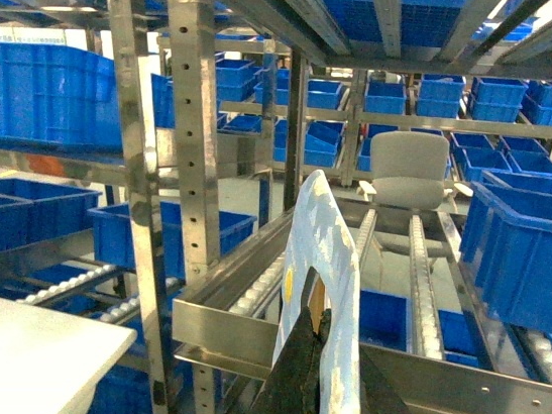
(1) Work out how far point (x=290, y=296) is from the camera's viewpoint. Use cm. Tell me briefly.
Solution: Seen from the camera, point (x=290, y=296) lies at a depth of 12.4 centimetres.
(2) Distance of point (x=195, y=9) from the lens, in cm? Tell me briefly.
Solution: The range from the camera to point (x=195, y=9) is 55.0 centimetres.
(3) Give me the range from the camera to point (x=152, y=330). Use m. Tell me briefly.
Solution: The distance between the lens and point (x=152, y=330) is 0.733 metres.
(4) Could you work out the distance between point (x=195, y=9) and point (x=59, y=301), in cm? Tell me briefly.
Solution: Point (x=59, y=301) lies at a distance from point (x=195, y=9) of about 86.4 centimetres.
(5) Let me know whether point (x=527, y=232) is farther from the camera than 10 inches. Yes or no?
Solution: yes
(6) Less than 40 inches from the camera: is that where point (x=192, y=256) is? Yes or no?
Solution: yes
